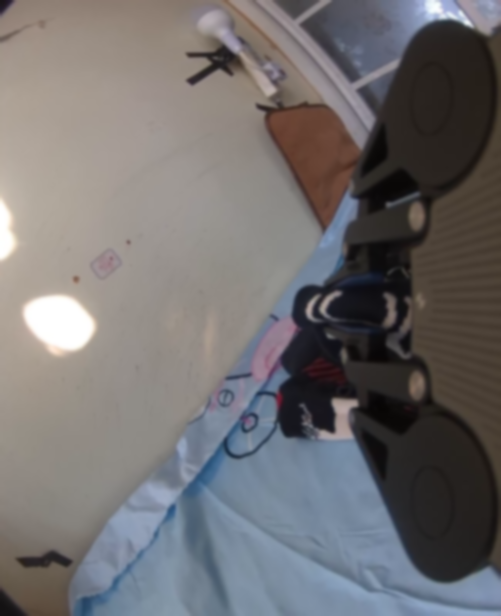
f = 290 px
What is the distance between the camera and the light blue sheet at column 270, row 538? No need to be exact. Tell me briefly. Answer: Approximately 0.14 m.
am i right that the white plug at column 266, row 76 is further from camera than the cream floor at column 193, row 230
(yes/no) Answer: yes
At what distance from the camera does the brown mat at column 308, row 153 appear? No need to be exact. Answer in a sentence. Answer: I'd say 0.52 m.
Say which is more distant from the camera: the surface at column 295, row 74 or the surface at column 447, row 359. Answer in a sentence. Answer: The surface at column 295, row 74 lies farther out.
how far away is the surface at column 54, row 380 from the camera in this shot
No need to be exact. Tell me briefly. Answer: Approximately 0.23 m.
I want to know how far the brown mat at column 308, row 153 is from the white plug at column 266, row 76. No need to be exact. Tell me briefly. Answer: Estimated: 0.20 m.
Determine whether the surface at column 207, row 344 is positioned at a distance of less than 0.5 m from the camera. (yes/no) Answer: yes
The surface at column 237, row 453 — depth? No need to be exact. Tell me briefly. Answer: 0.24 m.
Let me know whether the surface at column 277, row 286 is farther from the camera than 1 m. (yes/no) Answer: no
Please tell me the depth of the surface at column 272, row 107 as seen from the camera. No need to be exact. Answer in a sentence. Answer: The surface at column 272, row 107 sits about 0.51 m away.
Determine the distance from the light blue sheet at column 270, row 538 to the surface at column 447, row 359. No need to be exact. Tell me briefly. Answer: Roughly 0.18 m in a straight line.
